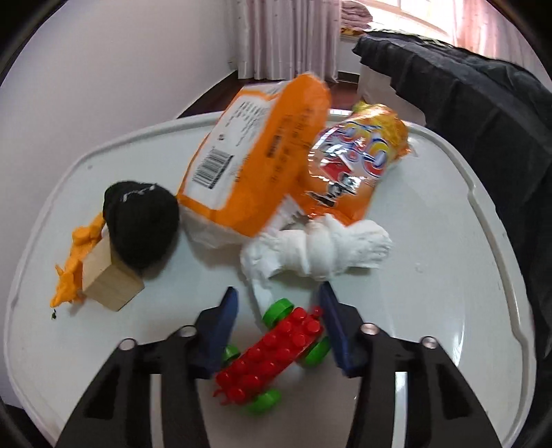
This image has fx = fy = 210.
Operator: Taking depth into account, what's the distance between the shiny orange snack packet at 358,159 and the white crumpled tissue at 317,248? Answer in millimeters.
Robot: 81 millimetres.
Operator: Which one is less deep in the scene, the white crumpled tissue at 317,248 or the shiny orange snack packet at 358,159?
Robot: The white crumpled tissue.
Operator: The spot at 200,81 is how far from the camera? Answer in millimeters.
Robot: 953 millimetres.
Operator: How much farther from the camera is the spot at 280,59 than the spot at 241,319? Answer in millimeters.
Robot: 1080 millimetres.
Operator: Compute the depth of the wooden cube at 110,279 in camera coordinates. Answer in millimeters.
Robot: 103 millimetres.
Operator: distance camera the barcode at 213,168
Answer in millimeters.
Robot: 128 millimetres.
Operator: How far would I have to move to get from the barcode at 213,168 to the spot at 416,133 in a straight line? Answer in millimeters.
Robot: 275 millimetres.
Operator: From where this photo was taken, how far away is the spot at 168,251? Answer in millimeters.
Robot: 142 millimetres.
